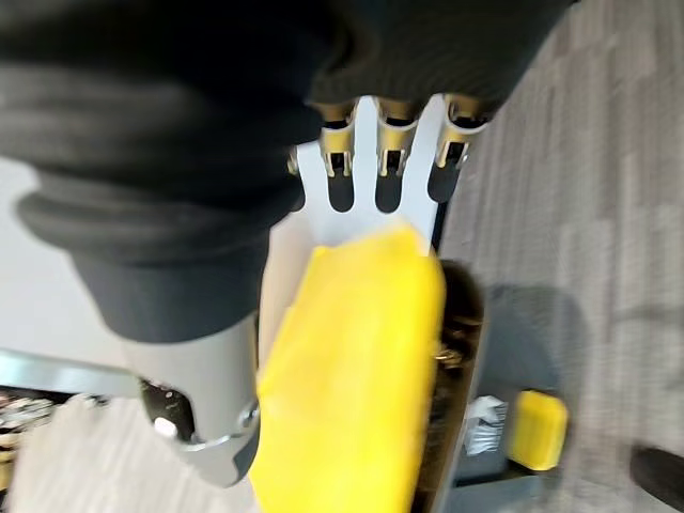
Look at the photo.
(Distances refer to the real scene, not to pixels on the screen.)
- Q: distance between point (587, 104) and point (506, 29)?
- Close to 883 mm.
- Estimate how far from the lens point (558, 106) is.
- Depth: 751 mm.
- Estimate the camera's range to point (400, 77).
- Looks like 72 mm.
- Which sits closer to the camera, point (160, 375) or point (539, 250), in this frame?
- It's point (160, 375).
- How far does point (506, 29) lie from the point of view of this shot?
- 59 mm, roughly.
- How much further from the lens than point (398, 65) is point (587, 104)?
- Point (587, 104) sits 642 mm further back.
